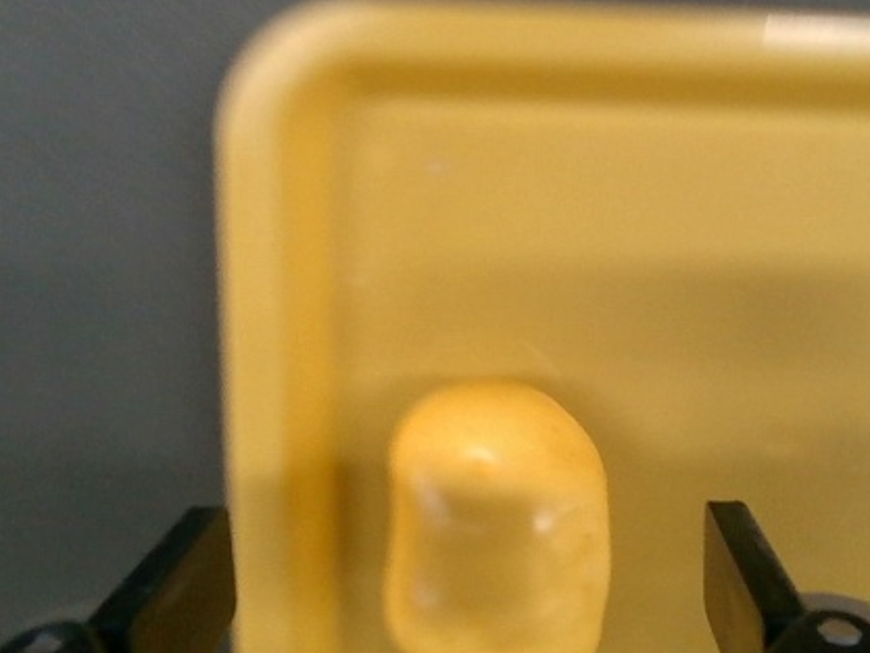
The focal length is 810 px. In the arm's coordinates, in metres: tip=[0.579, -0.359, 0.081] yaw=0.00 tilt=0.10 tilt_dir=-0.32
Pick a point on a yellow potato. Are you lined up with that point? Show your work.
Yellow potato: at (493, 566)
Spot straight below the gripper: (464, 469)
Error right in the picture ~ 0.007 m
Error up in the picture ~ -0.025 m
Picture right, in the arm's axes = (cos(yaw), sin(yaw)) = (cos(0.00), sin(0.00)) = (1.000, 0.000)
Picture up, in the arm's axes = (-sin(yaw), cos(yaw)) = (0.000, 1.000)
Move = error right * picture right + error up * picture up = 0.007 * (1.000, 0.000) + (-0.025) * (0.000, 1.000) = (0.007, -0.025) m
Target = tip + move = (0.579, -0.359) + (0.007, -0.025) = (0.586, -0.384) m
Length of the move = sqrt(0.007**2 + (-0.025)**2) = 0.026 m
Lined up (within 0.02 m)? 0.026 >= 0.02, so no
